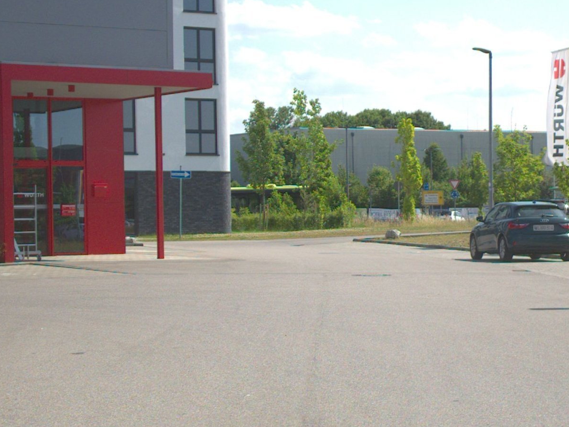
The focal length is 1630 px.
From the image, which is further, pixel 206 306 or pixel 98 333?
pixel 206 306

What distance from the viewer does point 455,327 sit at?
18.4 metres

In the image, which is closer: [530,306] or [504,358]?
[504,358]

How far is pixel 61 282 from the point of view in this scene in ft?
92.8

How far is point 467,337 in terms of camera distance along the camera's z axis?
17.1 meters

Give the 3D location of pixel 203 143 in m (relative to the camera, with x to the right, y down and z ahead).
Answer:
(-3.64, -3.11, 73.32)

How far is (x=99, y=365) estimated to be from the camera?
1464 cm

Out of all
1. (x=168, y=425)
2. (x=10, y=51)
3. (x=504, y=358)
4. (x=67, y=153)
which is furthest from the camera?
(x=67, y=153)

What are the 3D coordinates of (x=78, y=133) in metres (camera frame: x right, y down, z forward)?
(-5.27, -2.04, 41.98)

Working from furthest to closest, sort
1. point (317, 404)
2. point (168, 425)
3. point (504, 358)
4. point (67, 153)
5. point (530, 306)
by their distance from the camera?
point (67, 153), point (530, 306), point (504, 358), point (317, 404), point (168, 425)

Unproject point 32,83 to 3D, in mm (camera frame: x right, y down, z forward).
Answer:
(-5856, -2986, 38139)

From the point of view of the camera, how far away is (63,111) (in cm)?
4147

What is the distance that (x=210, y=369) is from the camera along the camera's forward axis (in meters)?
14.1

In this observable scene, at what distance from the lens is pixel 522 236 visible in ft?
123

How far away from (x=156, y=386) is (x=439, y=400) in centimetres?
238

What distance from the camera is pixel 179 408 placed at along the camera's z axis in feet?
38.4

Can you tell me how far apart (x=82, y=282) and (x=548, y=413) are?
17961 millimetres

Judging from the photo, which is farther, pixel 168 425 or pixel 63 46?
pixel 63 46

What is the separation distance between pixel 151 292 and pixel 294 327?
708 cm

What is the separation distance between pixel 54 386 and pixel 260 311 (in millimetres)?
8194

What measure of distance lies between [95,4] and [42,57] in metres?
1.83

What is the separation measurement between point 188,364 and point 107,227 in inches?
1095

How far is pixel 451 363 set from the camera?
14452 millimetres
